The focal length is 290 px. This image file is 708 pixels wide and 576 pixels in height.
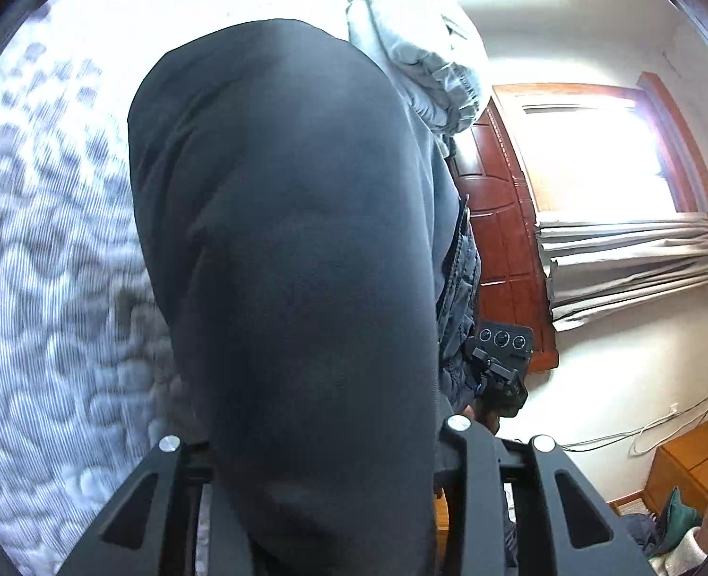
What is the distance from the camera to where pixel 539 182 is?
1.37 m

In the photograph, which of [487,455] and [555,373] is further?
[555,373]

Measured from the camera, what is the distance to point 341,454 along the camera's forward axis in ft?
0.17

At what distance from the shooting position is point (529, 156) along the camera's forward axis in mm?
1393

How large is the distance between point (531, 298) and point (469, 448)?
1489 mm

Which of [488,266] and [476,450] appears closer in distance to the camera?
[476,450]

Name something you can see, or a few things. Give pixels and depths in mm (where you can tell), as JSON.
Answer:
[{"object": "white-grey quilt", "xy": [47, 271]}, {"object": "wooden door", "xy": [502, 224], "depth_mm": 1323}, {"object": "curtained window", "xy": [628, 271]}, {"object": "dark pants", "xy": [298, 271], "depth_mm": 56}]

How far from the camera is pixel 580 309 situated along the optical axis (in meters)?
1.17

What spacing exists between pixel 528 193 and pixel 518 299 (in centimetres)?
58.3

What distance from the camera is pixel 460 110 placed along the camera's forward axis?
3.046 feet

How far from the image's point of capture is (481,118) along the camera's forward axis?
53.85 inches

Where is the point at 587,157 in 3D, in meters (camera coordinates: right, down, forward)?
(1.521, -0.875, 1.302)

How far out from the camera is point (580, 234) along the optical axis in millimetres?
1140

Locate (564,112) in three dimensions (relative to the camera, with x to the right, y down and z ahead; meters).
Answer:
(1.463, -1.256, 1.362)

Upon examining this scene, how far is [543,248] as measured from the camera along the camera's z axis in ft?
3.95

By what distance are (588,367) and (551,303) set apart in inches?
21.31

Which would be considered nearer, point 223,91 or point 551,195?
point 223,91

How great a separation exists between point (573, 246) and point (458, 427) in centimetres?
153.0
